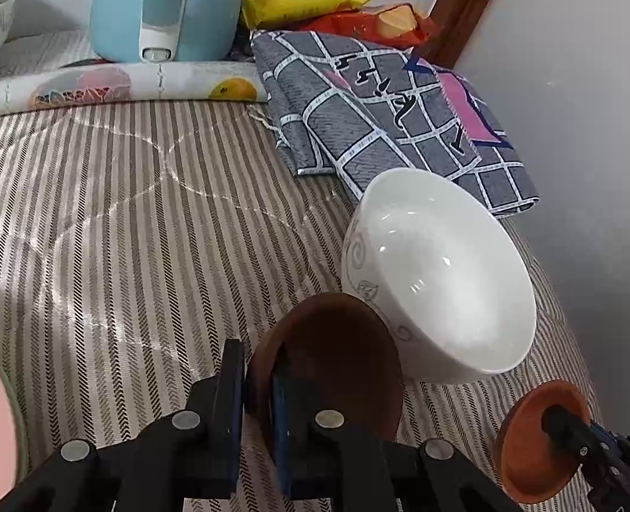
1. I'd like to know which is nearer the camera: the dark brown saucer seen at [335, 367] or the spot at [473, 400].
The dark brown saucer seen at [335, 367].
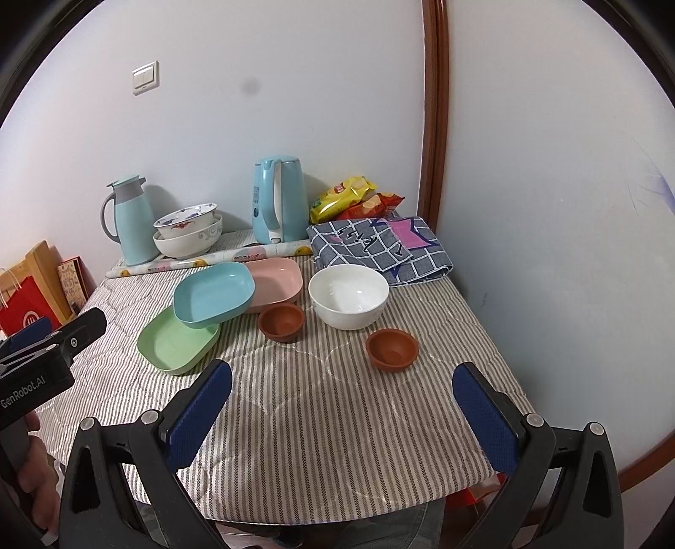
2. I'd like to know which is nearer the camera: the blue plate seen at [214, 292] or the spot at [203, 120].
The blue plate seen at [214, 292].
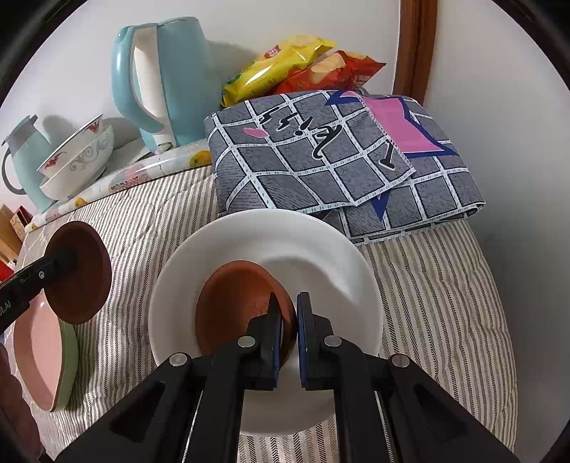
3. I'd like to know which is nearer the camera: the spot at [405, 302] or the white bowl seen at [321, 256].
The white bowl seen at [321, 256].
